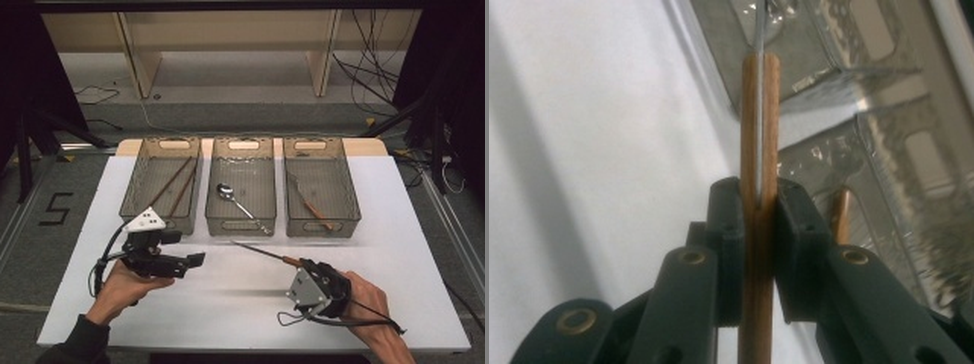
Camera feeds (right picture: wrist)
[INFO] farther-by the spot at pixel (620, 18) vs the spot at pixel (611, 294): 0.046m
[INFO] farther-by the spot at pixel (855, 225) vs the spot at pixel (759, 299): 0.109m
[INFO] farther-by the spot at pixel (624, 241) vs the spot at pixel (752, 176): 0.057m
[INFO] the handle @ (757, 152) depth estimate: 0.091m
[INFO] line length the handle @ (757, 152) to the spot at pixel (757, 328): 0.047m
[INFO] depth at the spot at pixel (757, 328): 0.087m
